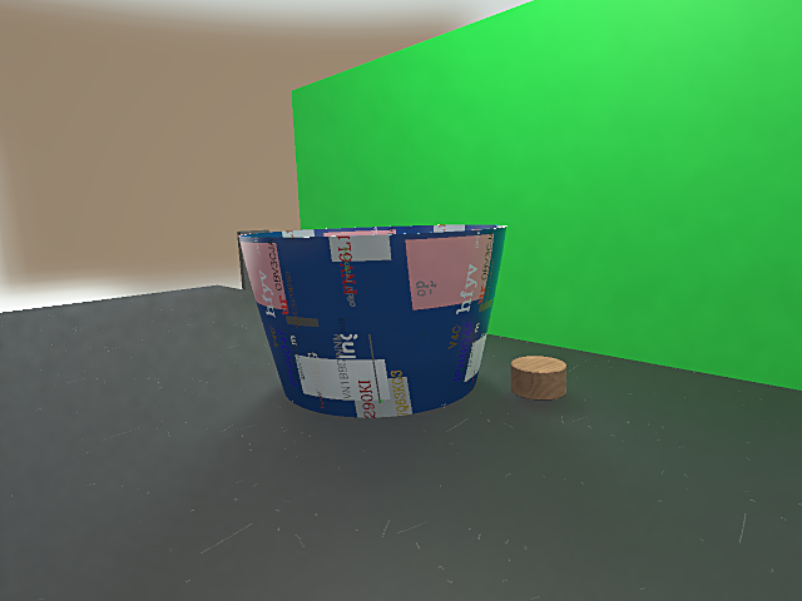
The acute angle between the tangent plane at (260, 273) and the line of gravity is 10°.
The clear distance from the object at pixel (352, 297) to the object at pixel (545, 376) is 3 centimetres.
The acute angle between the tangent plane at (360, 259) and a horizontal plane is 82°.
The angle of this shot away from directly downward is 80°.
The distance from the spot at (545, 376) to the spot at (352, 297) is 19 centimetres.
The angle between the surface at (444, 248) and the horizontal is 82°.
